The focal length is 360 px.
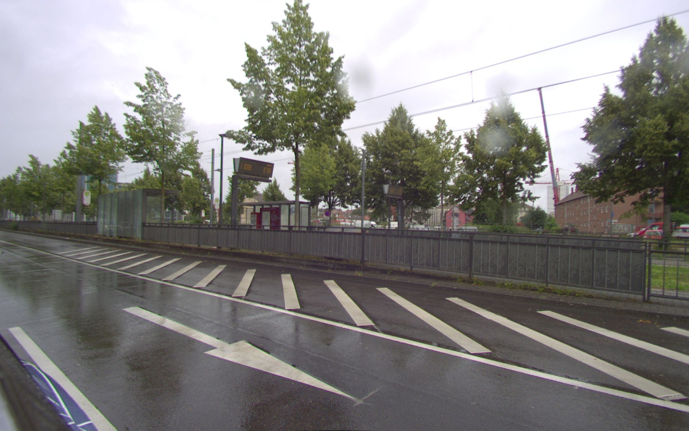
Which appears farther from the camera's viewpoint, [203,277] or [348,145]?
[348,145]

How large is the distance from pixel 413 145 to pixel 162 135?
72.5ft

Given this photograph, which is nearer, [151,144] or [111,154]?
[151,144]

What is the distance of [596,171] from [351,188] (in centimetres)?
2252

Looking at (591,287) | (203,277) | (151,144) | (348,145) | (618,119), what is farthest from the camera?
(348,145)

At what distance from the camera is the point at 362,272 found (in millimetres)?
9142

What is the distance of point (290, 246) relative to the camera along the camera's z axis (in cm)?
1121

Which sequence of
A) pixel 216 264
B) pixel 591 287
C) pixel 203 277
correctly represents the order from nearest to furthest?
1. pixel 591 287
2. pixel 203 277
3. pixel 216 264

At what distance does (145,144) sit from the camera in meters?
17.1

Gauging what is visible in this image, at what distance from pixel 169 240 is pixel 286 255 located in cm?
796

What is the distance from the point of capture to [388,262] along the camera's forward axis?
8.87 meters

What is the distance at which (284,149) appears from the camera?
1272 centimetres

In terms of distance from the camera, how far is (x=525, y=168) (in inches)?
1059

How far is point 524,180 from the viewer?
97.4ft

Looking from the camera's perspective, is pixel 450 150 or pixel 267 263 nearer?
pixel 267 263

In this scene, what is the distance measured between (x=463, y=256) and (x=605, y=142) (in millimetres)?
23542

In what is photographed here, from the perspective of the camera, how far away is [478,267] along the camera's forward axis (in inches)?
294

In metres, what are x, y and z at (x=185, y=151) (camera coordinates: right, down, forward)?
(-7.65, -3.03, 17.84)

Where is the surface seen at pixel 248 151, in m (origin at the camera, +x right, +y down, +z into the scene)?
(-3.19, -2.16, 12.63)

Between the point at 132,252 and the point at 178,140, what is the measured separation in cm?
601

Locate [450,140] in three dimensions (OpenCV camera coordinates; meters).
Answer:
(6.32, -4.05, 20.25)

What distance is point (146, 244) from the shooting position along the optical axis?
17.9 m

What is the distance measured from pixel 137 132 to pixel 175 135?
5.92 feet
